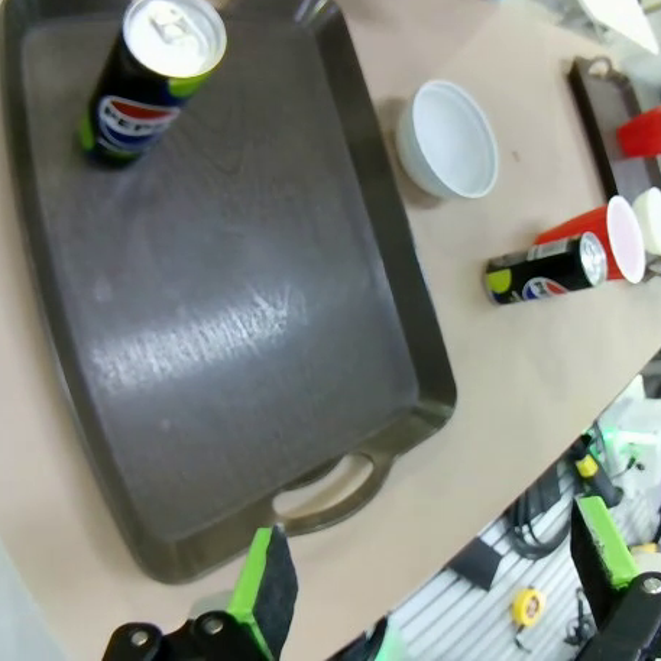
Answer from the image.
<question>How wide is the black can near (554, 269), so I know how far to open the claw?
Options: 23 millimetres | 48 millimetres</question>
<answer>48 millimetres</answer>
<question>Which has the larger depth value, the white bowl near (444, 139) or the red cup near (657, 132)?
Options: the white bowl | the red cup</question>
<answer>the red cup</answer>
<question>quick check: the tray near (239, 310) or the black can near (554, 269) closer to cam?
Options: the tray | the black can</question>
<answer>the tray</answer>
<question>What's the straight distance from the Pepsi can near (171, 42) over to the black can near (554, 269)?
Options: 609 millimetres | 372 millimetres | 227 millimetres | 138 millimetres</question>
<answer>372 millimetres</answer>
